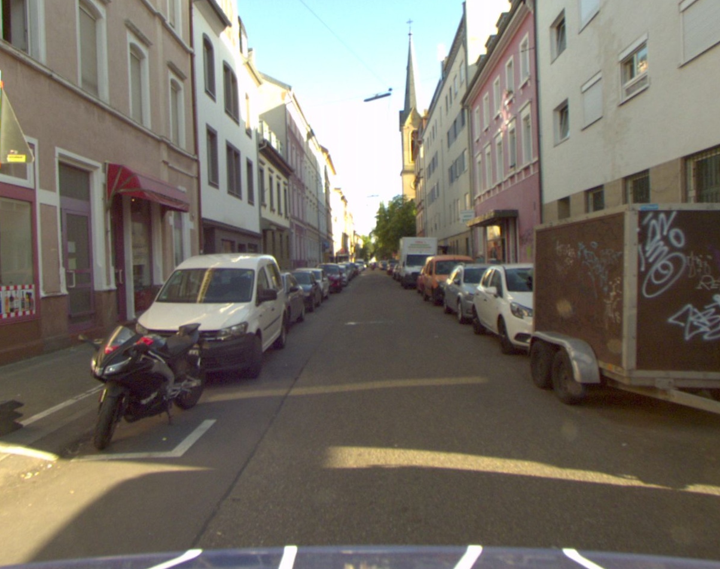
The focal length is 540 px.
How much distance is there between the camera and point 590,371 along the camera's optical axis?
5828mm

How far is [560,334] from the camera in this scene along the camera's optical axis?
668cm

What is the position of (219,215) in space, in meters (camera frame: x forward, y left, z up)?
(20.21, 5.48, 2.64)

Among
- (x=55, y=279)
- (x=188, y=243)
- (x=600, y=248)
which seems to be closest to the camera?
(x=600, y=248)

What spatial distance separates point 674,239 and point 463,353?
18.6ft

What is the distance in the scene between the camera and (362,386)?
25.8 ft

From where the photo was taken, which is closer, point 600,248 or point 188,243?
point 600,248

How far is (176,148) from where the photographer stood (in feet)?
53.5

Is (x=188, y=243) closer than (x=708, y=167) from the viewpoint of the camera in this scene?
No

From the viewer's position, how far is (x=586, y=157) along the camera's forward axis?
16.5 meters

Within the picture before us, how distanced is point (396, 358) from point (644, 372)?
203 inches

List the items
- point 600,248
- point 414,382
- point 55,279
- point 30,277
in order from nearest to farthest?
1. point 600,248
2. point 414,382
3. point 30,277
4. point 55,279

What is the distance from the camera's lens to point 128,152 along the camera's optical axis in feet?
41.1

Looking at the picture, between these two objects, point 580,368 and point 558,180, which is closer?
point 580,368

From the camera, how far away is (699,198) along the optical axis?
11590 mm

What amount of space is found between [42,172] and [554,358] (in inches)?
342

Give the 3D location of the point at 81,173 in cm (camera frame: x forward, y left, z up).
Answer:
(1044, 573, 226)

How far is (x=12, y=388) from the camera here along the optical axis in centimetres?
717

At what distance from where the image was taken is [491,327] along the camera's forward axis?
32.7 feet

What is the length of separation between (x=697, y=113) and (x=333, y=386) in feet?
28.4

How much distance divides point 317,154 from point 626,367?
184ft

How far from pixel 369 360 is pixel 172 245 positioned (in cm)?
816

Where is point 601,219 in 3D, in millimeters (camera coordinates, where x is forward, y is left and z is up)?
(16558, -6730, 1867)
